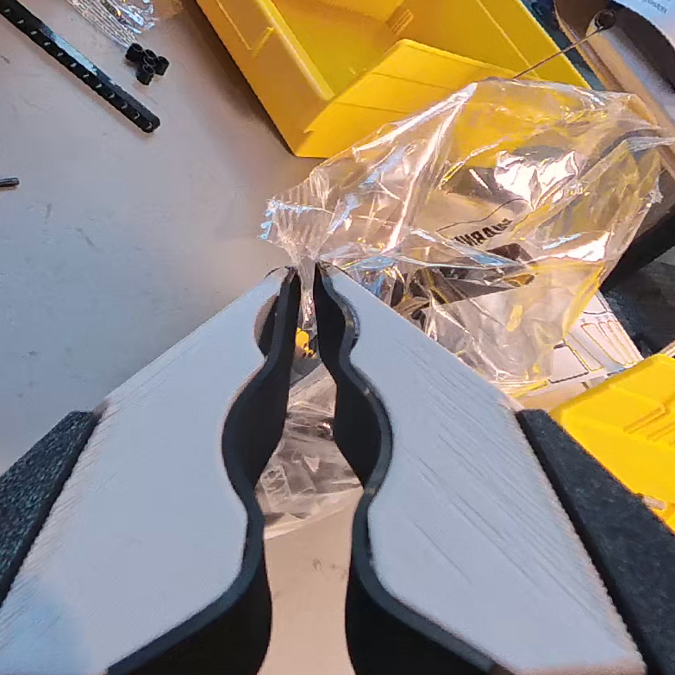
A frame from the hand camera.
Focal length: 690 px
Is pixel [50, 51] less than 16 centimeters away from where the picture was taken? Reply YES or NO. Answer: NO
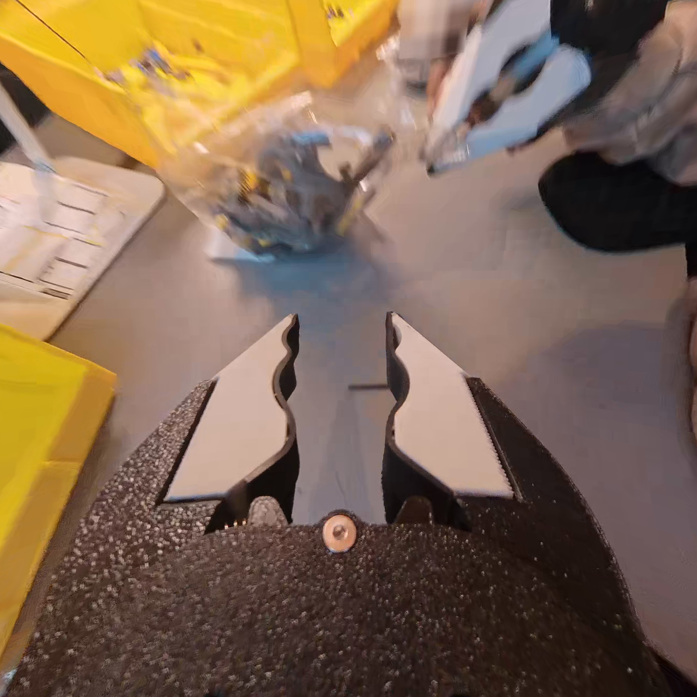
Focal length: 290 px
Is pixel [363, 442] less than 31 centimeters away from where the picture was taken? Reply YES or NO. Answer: YES
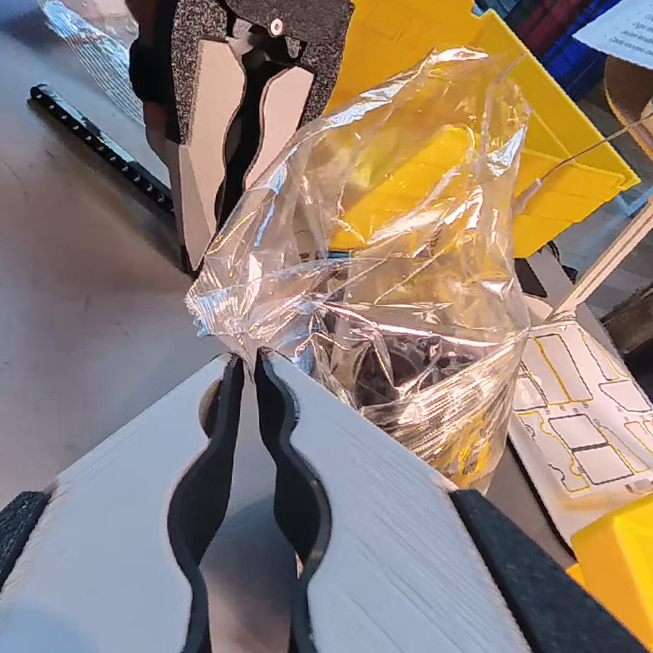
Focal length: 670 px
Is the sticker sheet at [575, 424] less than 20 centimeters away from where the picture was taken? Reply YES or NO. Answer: NO
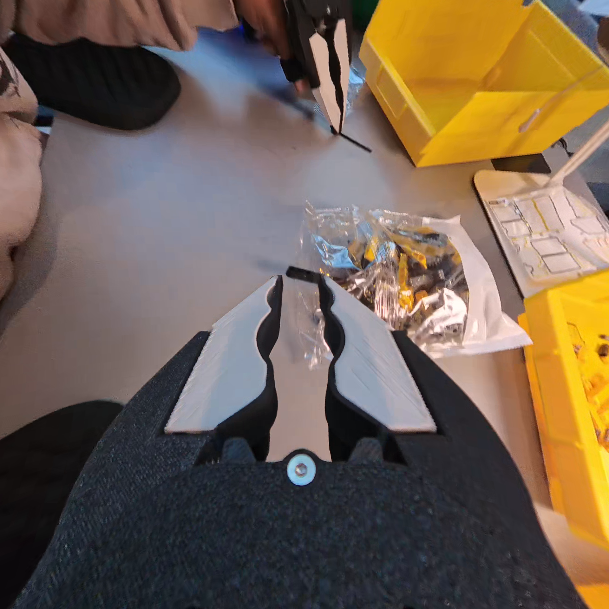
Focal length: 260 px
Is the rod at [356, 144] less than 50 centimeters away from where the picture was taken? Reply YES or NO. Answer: YES
